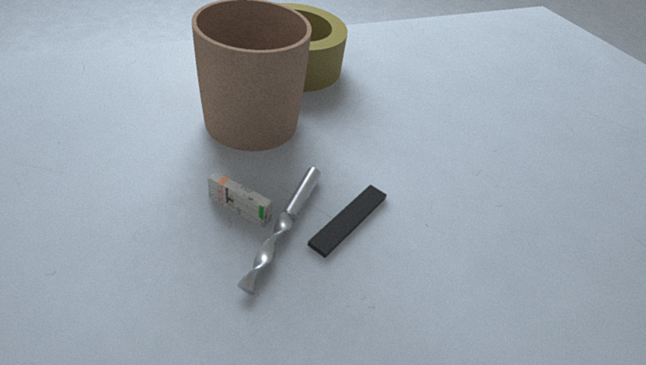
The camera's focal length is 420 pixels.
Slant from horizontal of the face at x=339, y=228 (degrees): 0
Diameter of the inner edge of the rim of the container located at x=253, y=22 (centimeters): 8.6
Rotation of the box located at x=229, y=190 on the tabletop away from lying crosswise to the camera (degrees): 29
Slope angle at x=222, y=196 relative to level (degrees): 90
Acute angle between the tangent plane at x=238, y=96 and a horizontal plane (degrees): 88
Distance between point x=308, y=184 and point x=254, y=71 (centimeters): 9.6
